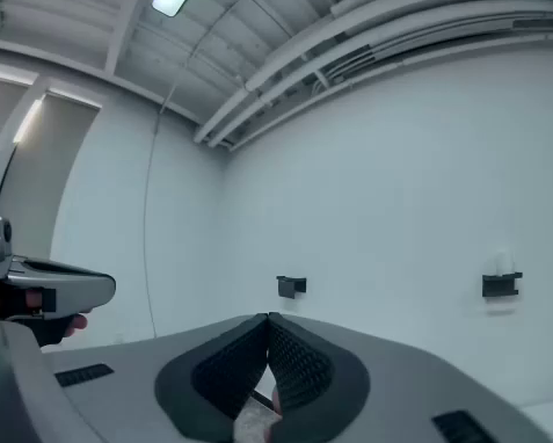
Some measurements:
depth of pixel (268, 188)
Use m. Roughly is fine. ~1.5 meters.
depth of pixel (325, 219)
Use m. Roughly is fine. ~1.1 meters.
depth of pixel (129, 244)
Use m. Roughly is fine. ~1.1 meters.
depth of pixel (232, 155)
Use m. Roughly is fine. ~2.0 meters.
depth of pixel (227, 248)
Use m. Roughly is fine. ~1.7 meters.
